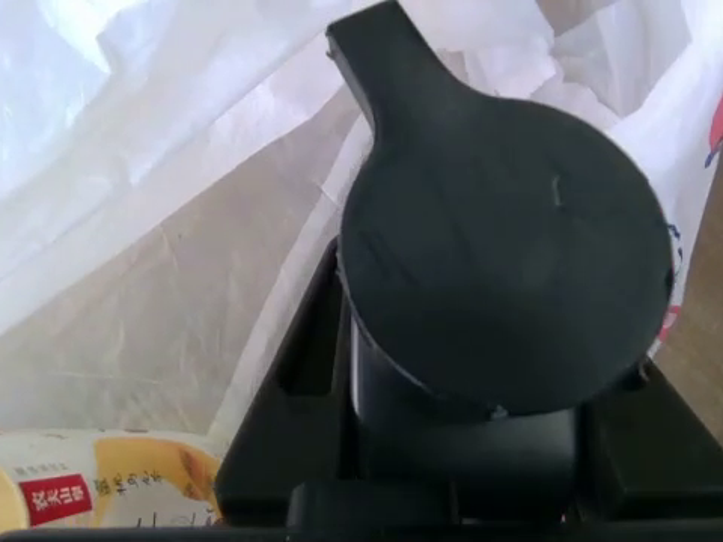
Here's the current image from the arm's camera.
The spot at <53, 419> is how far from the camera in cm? 20.7 cm
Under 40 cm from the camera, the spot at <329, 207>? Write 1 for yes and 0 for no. 1
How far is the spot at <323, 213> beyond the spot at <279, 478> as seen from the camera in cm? 15.2 cm
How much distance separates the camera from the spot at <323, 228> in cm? 22.1 cm
